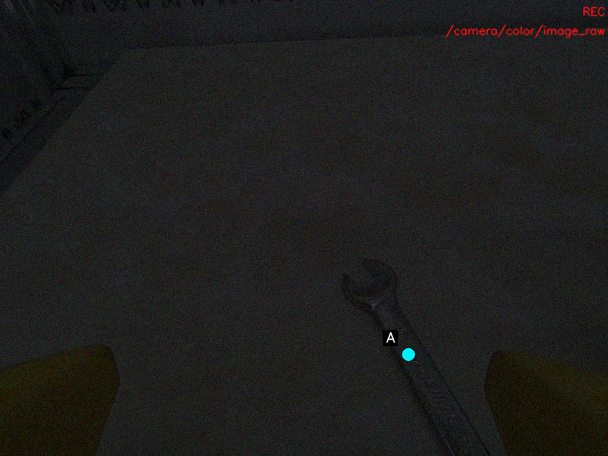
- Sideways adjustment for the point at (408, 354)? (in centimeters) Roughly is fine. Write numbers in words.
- Five centimetres to the right
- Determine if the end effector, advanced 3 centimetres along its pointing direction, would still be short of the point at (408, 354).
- Yes
